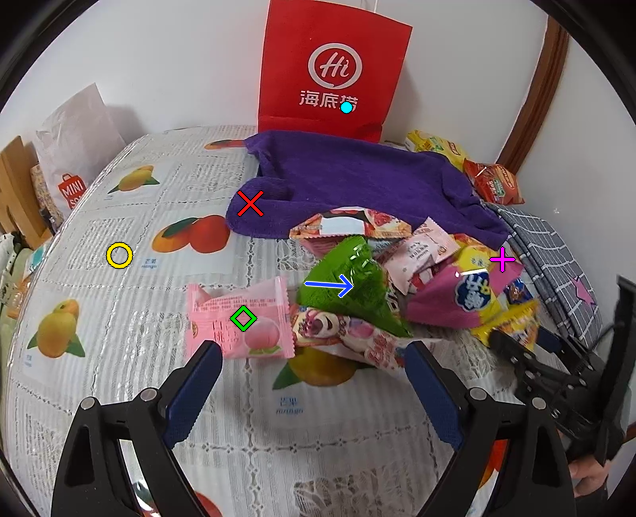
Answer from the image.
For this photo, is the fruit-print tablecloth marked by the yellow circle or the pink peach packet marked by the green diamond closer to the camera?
pink peach packet
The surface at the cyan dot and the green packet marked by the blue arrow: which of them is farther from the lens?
surface at the cyan dot
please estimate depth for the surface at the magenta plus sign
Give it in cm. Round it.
16
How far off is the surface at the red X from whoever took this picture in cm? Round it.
21
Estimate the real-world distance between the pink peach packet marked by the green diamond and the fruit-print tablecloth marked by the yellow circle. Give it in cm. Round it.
16
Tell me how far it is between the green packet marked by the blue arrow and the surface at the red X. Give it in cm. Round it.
12
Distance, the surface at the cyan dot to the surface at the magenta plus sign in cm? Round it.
34
